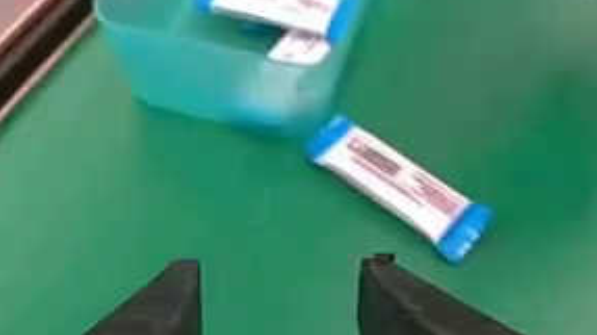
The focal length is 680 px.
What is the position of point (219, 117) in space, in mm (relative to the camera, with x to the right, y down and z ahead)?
(-44, -27, 363)

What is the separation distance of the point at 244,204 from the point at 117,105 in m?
0.101

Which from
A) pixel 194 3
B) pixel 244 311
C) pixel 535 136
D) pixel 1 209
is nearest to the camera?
pixel 244 311

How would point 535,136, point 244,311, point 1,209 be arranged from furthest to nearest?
point 535,136
point 1,209
point 244,311

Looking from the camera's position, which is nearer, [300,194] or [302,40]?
[300,194]

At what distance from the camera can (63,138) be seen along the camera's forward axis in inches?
14.33

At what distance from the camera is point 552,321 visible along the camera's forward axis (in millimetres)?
309

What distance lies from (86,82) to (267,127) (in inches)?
4.56

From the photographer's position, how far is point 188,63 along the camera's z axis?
12.96 inches

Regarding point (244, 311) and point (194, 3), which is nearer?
point (244, 311)

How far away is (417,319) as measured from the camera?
0.084 m

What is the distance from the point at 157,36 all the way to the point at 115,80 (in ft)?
0.270

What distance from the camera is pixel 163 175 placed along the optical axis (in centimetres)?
35.1

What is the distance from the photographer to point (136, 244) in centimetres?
32.7

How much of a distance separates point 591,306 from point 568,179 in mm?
68

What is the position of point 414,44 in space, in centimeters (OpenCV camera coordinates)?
(6.7, -7.2, 40.7)

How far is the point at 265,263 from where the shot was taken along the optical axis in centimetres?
32.3

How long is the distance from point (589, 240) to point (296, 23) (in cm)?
18.6

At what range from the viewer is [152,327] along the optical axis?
78 millimetres

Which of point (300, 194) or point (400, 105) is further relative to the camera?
point (400, 105)

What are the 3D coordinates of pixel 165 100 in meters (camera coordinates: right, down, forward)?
(-0.074, -0.037, 0.365)

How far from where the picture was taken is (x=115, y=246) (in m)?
0.326
